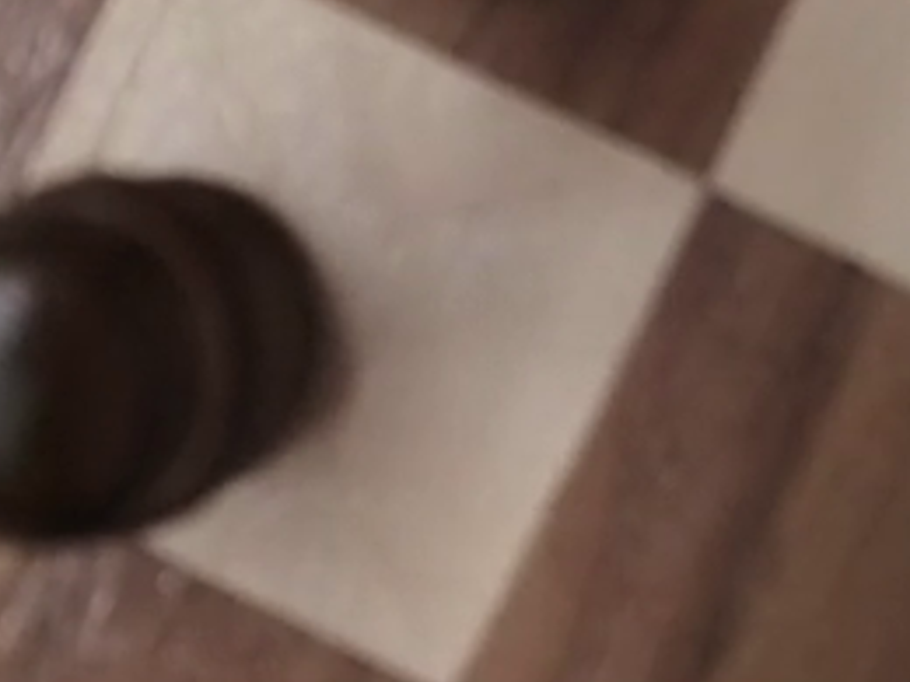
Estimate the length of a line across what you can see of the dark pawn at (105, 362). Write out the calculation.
Actual size: about 1.2 cm
Edges: (32, 201), (174, 513)
Size in pixels = sqrt((174 - 32)^2 + (513 - 201)^2) = 343 px
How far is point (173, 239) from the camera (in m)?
0.06
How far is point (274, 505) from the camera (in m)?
0.10
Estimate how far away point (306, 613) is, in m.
0.10
